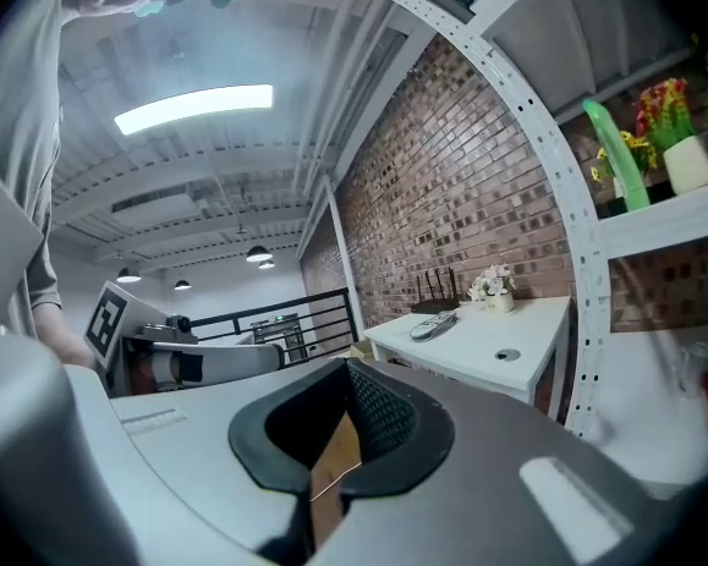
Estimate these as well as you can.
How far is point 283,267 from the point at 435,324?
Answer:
15.8 feet.
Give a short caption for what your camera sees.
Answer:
Gripper view of a brick-walled room
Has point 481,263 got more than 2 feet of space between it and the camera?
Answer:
Yes.
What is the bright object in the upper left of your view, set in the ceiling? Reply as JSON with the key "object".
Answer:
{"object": "ceiling light panel"}
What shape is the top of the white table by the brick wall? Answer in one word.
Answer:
Rectangular
